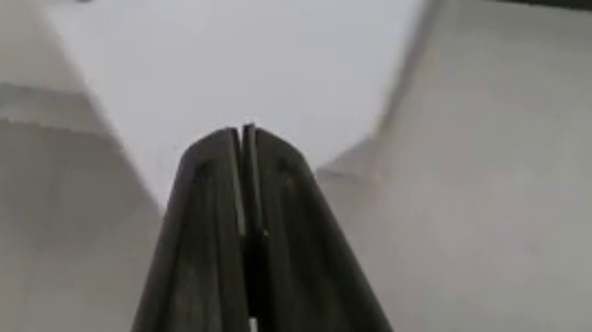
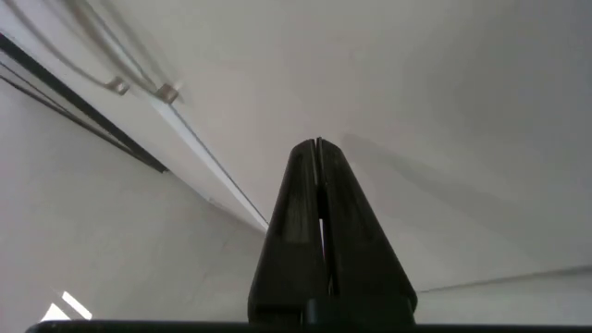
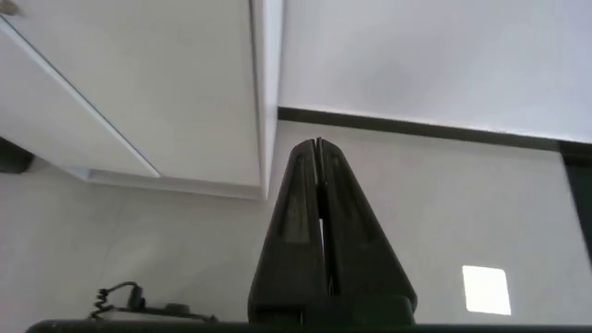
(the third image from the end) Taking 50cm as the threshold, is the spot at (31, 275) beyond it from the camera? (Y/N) Y
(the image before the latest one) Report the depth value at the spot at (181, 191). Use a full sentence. The image puts the spot at (181, 191) at a depth of 88.6cm.
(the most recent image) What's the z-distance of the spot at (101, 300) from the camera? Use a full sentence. The image puts the spot at (101, 300) at a depth of 81.4cm.
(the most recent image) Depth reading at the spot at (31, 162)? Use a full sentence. The depth at the spot at (31, 162) is 91.9cm.
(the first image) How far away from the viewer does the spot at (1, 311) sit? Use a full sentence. From the lens, the spot at (1, 311) is about 91.2cm away.
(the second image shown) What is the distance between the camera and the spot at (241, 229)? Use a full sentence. The camera is separated from the spot at (241, 229) by 84.0cm.
